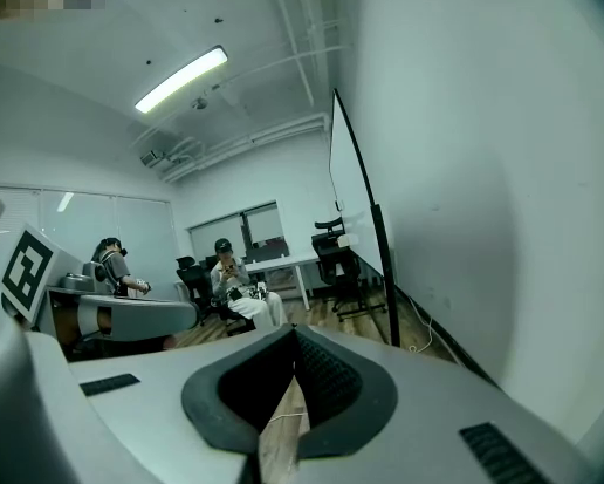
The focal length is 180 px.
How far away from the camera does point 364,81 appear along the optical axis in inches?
57.01

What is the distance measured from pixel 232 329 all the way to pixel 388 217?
7.911ft

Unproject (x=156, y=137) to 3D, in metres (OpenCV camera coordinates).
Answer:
(-2.914, -2.090, 2.581)

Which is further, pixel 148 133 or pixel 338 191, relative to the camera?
pixel 148 133

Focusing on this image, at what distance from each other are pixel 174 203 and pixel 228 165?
1.44 m

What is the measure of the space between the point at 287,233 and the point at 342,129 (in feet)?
7.69

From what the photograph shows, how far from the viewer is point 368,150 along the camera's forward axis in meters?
2.17

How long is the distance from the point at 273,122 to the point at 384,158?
197.7cm

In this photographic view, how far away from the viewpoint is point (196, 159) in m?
2.79

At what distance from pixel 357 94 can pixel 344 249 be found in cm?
197.3

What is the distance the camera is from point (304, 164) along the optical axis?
9.566 feet

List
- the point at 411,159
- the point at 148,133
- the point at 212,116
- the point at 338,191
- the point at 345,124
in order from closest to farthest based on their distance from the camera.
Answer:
1. the point at 345,124
2. the point at 411,159
3. the point at 338,191
4. the point at 148,133
5. the point at 212,116

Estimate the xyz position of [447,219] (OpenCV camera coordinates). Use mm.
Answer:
(939, -136, 960)

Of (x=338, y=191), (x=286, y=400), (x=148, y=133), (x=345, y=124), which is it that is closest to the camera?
(x=345, y=124)

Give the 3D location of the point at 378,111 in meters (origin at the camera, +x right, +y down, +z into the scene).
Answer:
(0.785, -1.297, 1.462)

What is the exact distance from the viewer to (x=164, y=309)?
0.12m

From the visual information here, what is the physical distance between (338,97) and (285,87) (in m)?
2.69

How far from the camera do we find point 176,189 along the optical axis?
10.657ft

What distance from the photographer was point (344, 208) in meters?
1.46

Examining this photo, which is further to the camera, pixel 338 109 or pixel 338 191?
pixel 338 191

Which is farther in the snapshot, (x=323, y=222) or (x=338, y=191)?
(x=323, y=222)

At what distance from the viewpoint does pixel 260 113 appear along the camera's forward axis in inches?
111.34

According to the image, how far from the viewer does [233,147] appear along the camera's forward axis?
2.69 m
